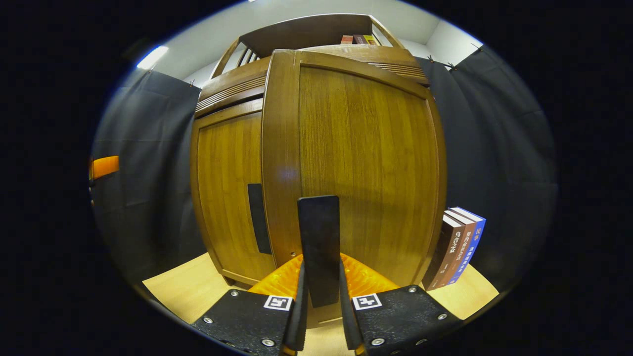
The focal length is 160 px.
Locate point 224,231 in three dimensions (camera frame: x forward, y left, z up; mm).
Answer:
(329, 234, -142)

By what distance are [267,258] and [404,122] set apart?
411 millimetres

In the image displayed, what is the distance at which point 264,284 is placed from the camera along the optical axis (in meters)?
0.088

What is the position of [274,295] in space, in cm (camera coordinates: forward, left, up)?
(7.2, 2.7, -8.1)

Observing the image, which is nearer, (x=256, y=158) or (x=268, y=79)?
(x=268, y=79)

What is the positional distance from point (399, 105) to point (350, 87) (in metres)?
0.085

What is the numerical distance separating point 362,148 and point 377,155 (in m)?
0.023

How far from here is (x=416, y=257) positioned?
0.238m

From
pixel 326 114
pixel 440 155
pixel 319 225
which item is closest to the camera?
pixel 319 225

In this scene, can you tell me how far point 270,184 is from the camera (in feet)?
0.500

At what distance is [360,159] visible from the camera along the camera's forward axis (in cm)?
19.1

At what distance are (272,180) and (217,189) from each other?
243mm

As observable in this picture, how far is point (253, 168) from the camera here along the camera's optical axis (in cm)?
29.0

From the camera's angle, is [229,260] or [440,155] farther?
[229,260]

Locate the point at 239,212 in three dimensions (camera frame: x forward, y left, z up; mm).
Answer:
(310, 173, -76)

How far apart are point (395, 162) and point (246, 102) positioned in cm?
31.6

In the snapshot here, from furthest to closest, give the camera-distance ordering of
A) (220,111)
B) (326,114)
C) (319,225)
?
1. (220,111)
2. (326,114)
3. (319,225)

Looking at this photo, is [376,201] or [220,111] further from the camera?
[220,111]

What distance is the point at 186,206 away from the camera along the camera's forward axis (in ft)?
2.513

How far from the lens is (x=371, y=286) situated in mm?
83

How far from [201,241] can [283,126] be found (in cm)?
114.6

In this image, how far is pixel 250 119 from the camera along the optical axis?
27.5cm

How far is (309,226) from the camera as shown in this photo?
0.118 m
